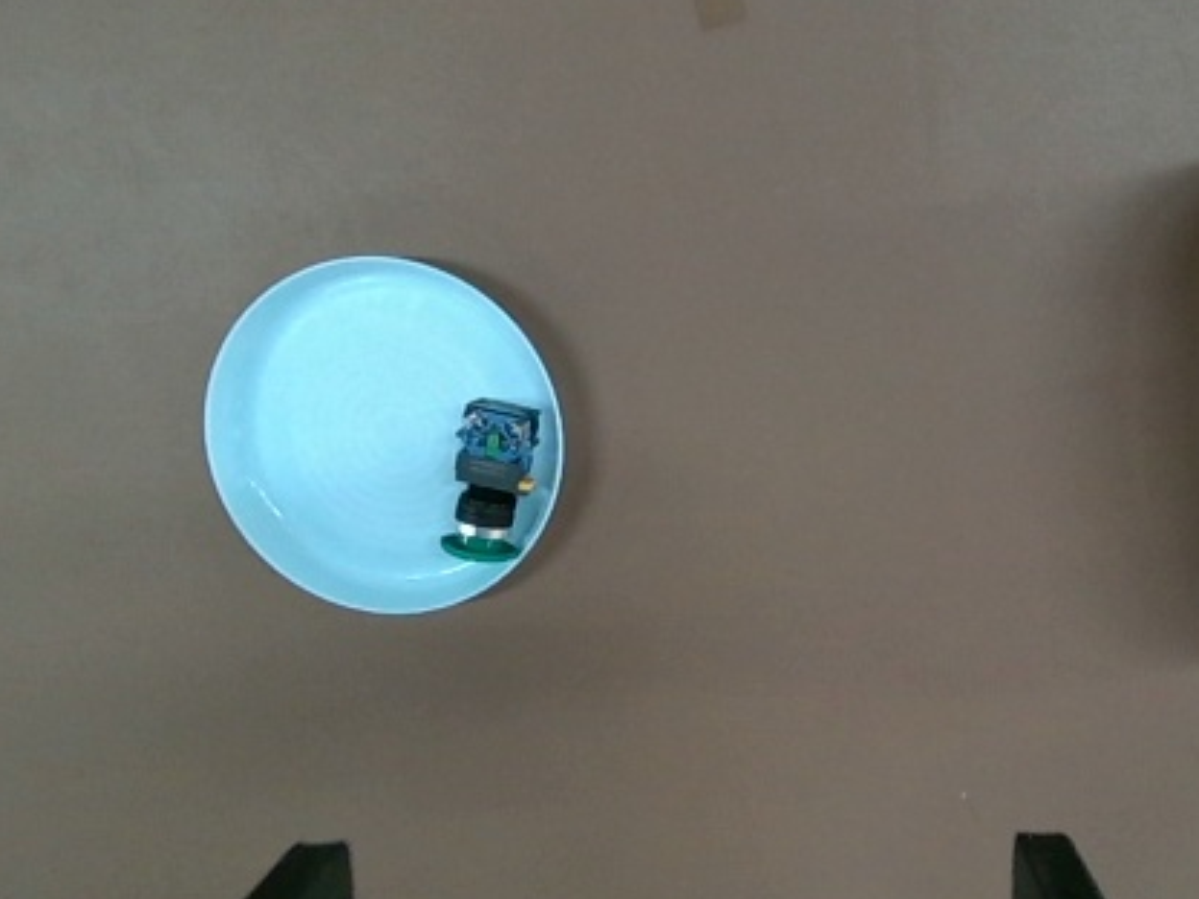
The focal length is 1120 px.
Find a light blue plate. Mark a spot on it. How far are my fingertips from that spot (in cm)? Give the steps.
Where the fingertips would meet: pixel (691, 858), depth ≈ 16.4 cm
Light blue plate: pixel (353, 367), depth ≈ 57.4 cm
Forward = object depth − fingertip depth = 57.4 − 16.4 = 41.0 cm
Right of the fingertips ≈ -20.0 cm
Down from the fingertips ≈ -9.8 cm
Straight-line distance = √(forward² + right² + down²) = √(41.0² + (-20.0)² + (-9.8)²) = 46.7 cm
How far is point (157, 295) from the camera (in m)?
0.57
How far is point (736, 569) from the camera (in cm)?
58.6
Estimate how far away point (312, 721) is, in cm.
61.4
